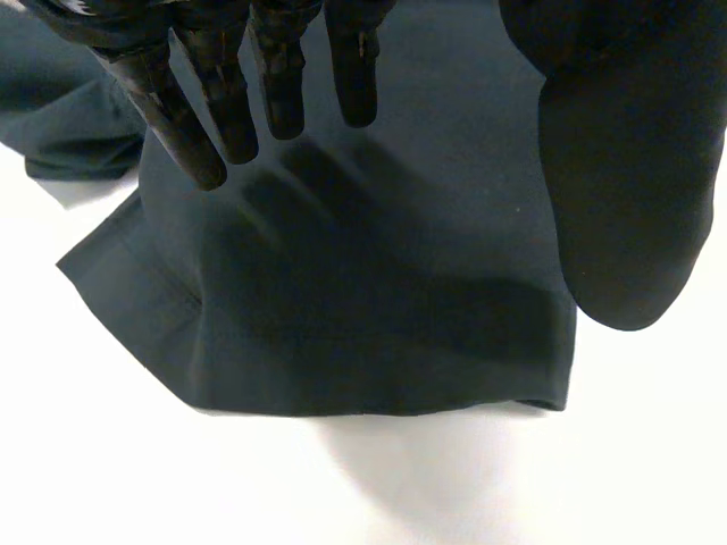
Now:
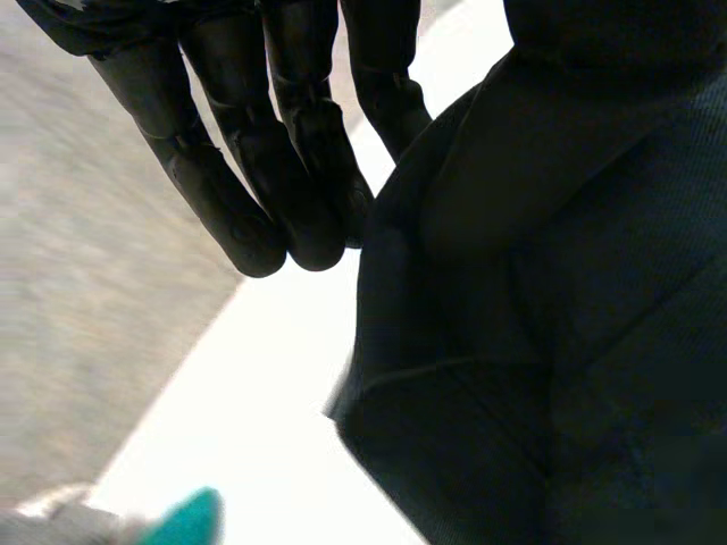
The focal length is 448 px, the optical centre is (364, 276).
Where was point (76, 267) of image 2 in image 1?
out of view
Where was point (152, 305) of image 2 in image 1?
out of view
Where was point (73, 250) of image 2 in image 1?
out of view
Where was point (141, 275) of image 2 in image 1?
out of view
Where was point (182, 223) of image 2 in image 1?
out of view
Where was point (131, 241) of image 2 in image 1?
out of view
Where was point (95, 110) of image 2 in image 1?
out of view
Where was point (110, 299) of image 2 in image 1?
out of view
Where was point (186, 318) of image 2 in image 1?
out of view
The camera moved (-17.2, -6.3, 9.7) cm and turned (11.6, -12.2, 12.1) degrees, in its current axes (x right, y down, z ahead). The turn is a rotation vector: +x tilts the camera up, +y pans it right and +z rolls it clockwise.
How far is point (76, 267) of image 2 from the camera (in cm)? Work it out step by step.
In image 1: out of view, so can't triangulate
Depth ≈ 55.5 cm
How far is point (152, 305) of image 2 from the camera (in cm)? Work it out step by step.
In image 1: out of view, so can't triangulate
Depth ≈ 61.7 cm
